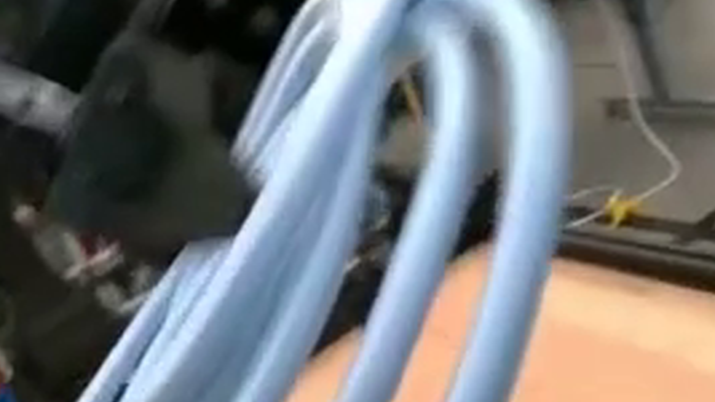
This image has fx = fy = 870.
Operator: Say the depth of the spot at <606, 333>. [cm]
Robot: 57.7 centimeters
Operator: Say the depth of the spot at <116, 54>. [cm]
Robot: 25.3 centimeters
Operator: Say the depth of the spot at <582, 156>. [cm]
Robot: 324.4 centimeters
Operator: Say the depth of the spot at <215, 196>. [cm]
Robot: 22.8 centimeters
Operator: Say the depth of the spot at <33, 92>. [cm]
Robot: 26.1 centimeters
Operator: Say the depth of the spot at <100, 76>. [cm]
Robot: 25.1 centimeters
Operator: Need depth of the spot at <644, 71> from the camera. [cm]
Robot: 316.5 centimeters
Operator: How far does the spot at <606, 333> sit from the spot at <644, 71> (cm)?
Robot: 277.6 centimeters
